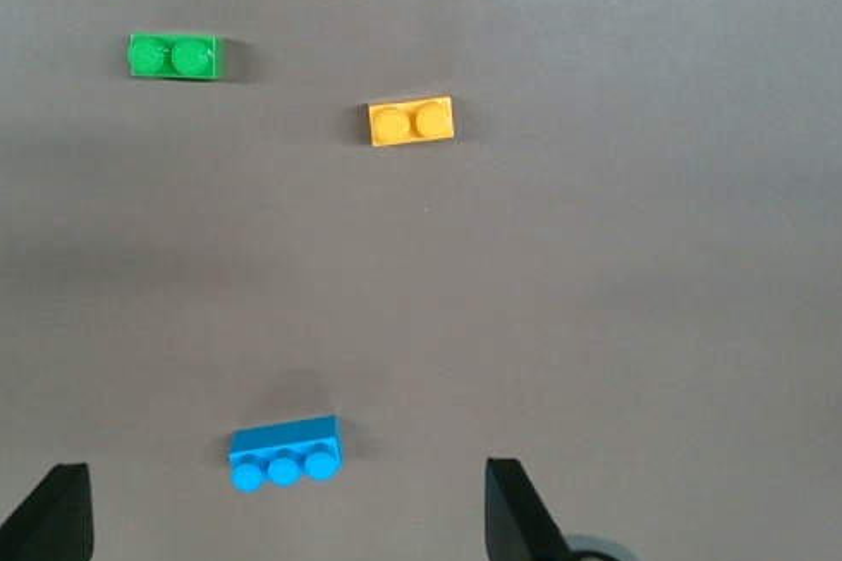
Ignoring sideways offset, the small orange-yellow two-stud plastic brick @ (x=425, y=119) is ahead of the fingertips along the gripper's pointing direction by 34.2 cm.
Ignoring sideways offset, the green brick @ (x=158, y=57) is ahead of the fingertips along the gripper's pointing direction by 32.8 cm.
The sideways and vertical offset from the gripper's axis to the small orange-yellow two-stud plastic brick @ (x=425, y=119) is 7.8 cm right and 10.8 cm up.
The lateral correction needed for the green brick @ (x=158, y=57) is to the left.
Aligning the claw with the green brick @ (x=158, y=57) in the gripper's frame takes 11.6 cm left and 15.1 cm up.
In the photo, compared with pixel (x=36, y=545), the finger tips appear higher.
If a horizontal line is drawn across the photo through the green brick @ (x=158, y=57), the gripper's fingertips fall below it.
